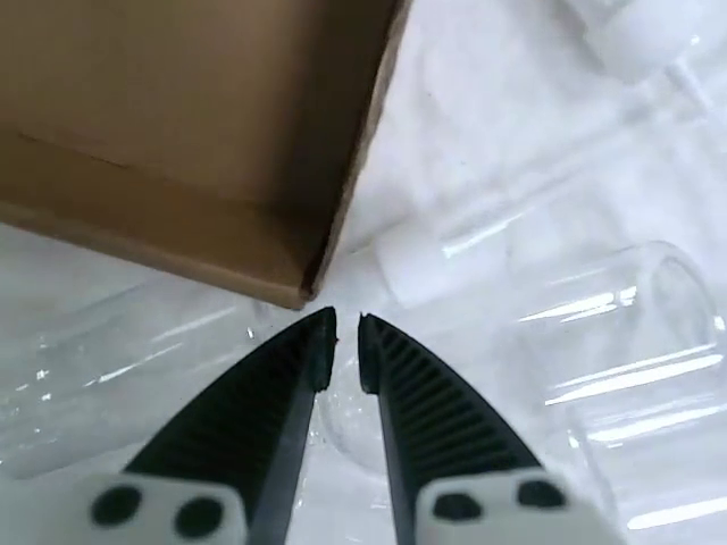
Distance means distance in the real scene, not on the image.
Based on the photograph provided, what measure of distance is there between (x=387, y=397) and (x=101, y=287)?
10.5 centimetres

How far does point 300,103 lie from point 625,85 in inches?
3.53

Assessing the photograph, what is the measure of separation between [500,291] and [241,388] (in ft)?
0.279

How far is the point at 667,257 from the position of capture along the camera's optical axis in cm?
15.2

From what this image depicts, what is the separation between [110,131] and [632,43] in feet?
0.481

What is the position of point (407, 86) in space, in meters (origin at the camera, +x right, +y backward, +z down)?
(0.010, -0.142, -0.052)

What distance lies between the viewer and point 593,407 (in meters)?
0.165

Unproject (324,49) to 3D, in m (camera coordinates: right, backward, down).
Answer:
(-0.013, -0.139, -0.061)

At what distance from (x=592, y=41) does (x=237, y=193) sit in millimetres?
107

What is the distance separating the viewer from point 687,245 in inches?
5.94

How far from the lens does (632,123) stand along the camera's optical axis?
144 millimetres

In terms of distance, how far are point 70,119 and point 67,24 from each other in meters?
0.025

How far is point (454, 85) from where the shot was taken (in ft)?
0.468

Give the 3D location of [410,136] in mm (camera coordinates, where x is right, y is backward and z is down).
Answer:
(11, -146, -39)

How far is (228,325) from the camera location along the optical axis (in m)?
0.163

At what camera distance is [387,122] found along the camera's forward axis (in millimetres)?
145

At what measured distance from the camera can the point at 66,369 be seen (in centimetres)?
16.9

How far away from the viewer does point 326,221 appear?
0.152 metres
